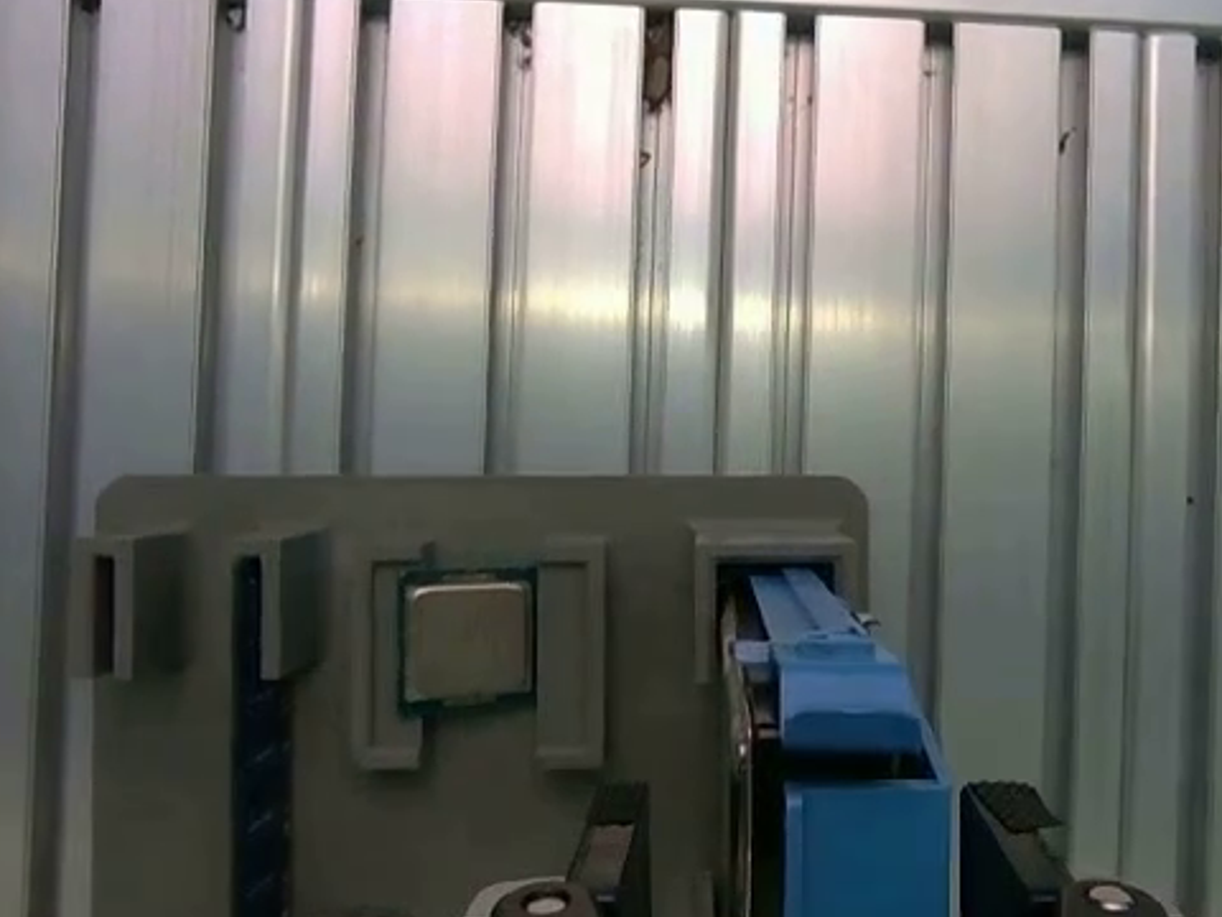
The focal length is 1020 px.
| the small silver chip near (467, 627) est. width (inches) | 1.2 |
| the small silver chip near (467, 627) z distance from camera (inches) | 10.3 |
